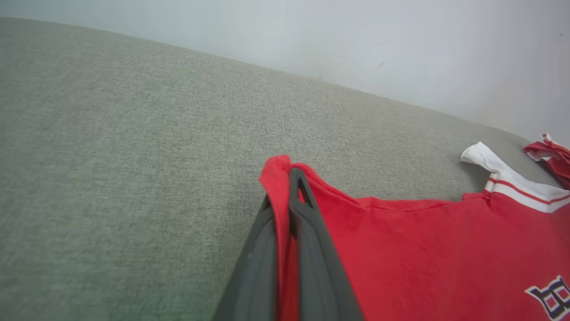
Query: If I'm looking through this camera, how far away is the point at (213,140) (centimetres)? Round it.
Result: 15
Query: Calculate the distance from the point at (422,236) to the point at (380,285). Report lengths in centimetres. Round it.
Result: 5
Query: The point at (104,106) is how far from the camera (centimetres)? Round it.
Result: 14
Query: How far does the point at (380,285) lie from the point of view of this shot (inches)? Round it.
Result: 5
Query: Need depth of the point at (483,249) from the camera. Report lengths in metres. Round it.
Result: 0.15
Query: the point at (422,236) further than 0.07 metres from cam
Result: Yes.
